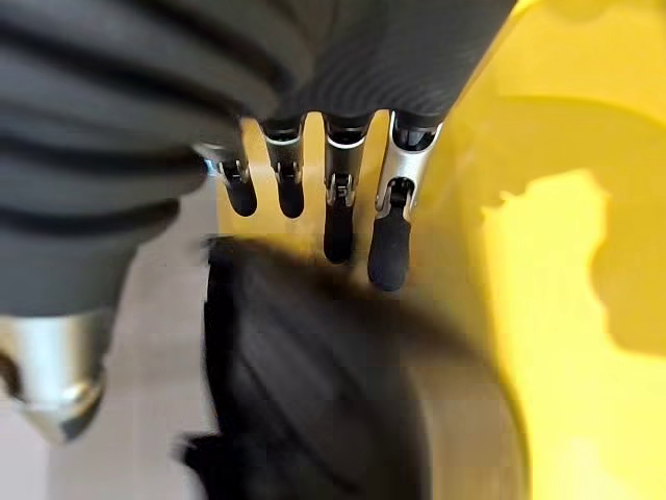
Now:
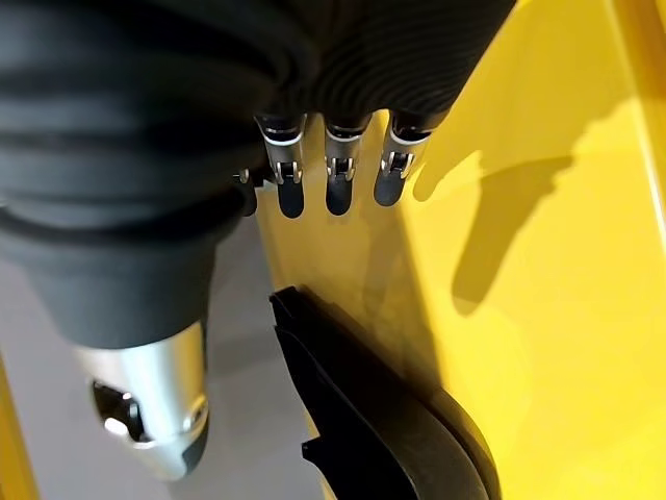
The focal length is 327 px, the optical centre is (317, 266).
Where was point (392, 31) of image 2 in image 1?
on the gripper
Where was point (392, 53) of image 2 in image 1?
on the gripper
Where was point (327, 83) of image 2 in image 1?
on the gripper
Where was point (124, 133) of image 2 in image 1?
on the gripper
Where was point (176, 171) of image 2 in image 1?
on the gripper
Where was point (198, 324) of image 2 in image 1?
on the gripper
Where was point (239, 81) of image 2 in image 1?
on the gripper
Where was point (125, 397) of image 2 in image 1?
moved
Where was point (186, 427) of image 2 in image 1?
on the gripper
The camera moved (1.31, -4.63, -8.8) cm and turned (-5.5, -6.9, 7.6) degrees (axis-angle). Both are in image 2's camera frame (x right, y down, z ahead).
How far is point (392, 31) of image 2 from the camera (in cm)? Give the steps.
Match in image 1: it moves with the camera, so can't triangulate
Estimated depth ≈ 5.9 cm
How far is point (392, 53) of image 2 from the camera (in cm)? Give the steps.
Match in image 1: it moves with the camera, so can't triangulate
Estimated depth ≈ 6.4 cm
